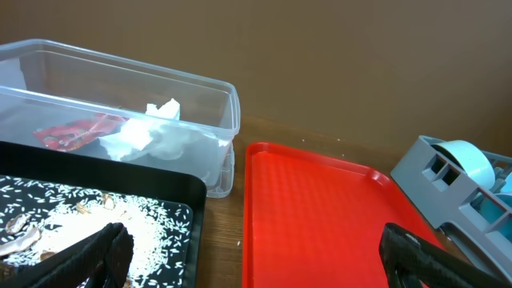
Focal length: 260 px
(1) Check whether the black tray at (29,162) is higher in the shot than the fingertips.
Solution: Yes.
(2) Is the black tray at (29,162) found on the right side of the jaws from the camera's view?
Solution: No.
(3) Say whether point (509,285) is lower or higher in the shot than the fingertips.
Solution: Lower.
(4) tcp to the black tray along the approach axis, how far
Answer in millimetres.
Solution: 178 mm.
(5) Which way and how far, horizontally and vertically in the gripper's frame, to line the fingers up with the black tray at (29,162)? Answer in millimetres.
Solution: 255 mm to the left, 73 mm down.
